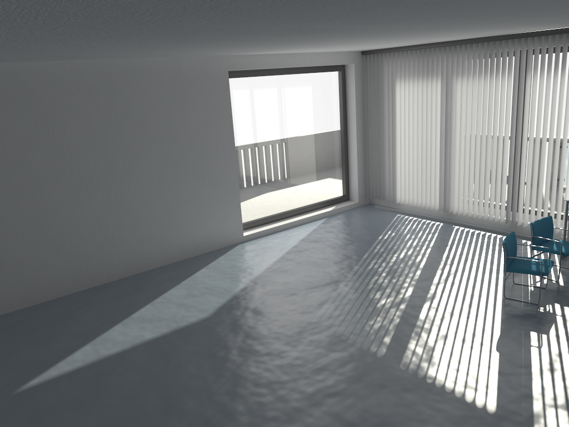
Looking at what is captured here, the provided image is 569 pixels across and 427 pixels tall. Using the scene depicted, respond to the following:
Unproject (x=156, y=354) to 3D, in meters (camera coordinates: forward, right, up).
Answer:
(5.32, -1.38, -1.53)

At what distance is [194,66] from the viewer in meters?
7.71

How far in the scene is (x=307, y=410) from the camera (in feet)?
14.0

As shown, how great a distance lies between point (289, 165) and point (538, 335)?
5634 mm

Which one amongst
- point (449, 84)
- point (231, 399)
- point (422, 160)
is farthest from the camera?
point (422, 160)

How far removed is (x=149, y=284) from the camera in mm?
7240

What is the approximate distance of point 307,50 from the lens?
835 centimetres

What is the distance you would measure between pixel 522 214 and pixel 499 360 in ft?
13.5

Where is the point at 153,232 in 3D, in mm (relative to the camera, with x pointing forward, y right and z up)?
(7742, -2056, -292)

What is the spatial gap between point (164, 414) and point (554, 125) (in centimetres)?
680

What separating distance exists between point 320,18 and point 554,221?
6274 millimetres

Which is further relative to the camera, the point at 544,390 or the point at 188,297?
the point at 188,297

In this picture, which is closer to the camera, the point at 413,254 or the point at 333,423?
the point at 333,423

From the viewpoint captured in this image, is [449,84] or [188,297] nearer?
[188,297]

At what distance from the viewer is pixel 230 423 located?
4.17 metres

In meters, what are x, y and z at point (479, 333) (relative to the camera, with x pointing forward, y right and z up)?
(5.30, 2.10, -1.29)

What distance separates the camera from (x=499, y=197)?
8.42 metres

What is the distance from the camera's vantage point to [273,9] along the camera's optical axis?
310 cm

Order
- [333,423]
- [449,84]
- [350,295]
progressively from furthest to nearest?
[449,84] → [350,295] → [333,423]

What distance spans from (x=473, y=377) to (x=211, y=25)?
12.5ft

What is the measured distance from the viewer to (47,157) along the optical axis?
21.7 feet

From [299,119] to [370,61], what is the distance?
190 centimetres

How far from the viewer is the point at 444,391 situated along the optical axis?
14.4 feet
